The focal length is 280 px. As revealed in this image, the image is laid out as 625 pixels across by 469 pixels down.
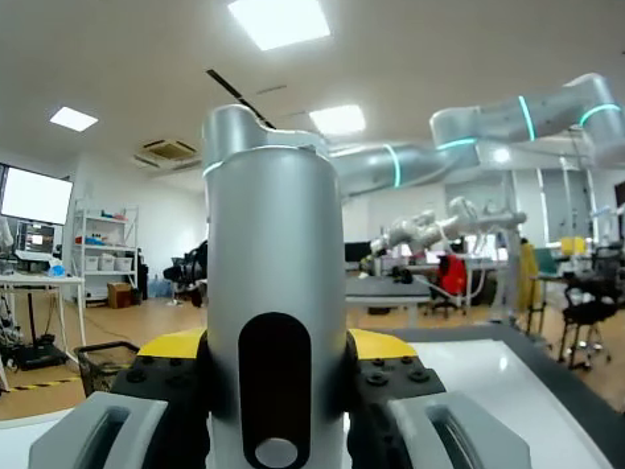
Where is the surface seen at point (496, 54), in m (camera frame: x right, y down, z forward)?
(1.776, -1.586, 1.773)

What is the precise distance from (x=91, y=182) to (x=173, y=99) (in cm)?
263.9

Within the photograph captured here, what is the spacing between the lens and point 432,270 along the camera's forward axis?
13.487ft

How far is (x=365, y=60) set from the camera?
2.145m

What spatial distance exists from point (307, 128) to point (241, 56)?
1604mm

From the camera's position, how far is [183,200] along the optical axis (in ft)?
17.922

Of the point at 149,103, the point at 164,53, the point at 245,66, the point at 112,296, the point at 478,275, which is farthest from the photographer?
the point at 478,275

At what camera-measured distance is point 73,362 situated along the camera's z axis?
4.746ft

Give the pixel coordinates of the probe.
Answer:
[276,283]

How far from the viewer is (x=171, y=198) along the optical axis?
520.0 centimetres

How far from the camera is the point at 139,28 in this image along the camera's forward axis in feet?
4.622

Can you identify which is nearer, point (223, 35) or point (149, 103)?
point (223, 35)

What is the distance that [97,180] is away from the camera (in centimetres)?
375.4

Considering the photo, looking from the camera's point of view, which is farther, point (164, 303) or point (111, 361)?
point (164, 303)

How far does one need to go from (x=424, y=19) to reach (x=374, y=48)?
546mm

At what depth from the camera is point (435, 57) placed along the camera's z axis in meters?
2.008

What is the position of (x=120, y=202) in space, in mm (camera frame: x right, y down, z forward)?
(-3461, -523, 4201)

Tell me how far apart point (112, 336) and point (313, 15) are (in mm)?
3521
